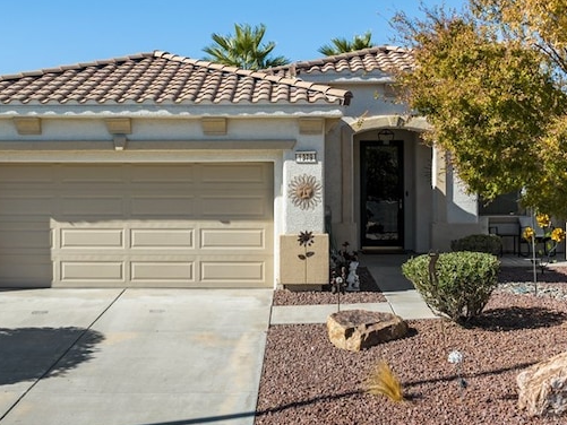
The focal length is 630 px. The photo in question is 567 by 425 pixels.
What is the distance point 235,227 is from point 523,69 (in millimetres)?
5729

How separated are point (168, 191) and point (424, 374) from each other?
579cm

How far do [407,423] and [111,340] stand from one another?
4.11 metres

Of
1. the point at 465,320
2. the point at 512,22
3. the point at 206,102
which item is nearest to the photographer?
the point at 512,22

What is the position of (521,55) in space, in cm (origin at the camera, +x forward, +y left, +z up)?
(658, -244, 163)

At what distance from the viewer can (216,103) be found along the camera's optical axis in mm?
10117

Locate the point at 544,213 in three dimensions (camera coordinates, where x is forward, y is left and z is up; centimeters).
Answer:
(712, -285, 0)

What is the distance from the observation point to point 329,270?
10870 mm

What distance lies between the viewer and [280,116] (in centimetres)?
1027

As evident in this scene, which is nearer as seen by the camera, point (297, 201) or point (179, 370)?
point (179, 370)

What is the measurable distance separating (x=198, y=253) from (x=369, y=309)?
3.13m

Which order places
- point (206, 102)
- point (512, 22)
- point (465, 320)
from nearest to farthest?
1. point (512, 22)
2. point (465, 320)
3. point (206, 102)

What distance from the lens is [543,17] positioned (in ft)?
21.5

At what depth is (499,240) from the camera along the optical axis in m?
13.7

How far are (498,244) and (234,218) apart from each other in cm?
601

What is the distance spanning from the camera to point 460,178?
7.27 metres

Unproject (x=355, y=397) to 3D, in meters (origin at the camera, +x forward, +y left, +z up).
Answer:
(6.06, -0.67, -1.73)

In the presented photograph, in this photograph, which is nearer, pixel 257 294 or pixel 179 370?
pixel 179 370

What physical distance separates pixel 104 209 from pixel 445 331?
603 centimetres

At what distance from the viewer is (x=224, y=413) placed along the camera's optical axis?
19.1 feet

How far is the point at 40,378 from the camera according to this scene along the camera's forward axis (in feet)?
21.8

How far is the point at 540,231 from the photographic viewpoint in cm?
1465

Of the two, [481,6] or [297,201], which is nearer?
[481,6]
